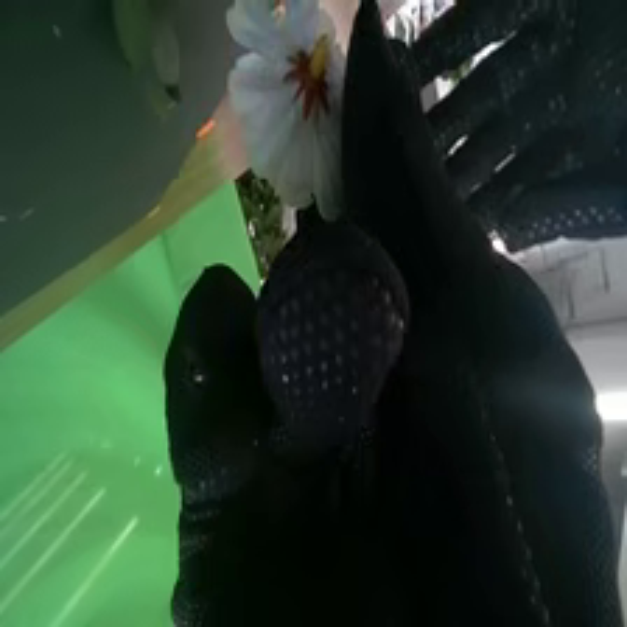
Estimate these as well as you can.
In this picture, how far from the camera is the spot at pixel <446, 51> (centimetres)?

17.5 cm

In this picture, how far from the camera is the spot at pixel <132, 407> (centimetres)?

97.5 cm

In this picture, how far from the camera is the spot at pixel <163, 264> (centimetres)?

109.2 cm

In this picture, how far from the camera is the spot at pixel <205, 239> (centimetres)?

114.3 cm

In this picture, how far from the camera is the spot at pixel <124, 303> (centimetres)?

98.7 cm

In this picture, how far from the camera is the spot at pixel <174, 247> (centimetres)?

109.6 cm

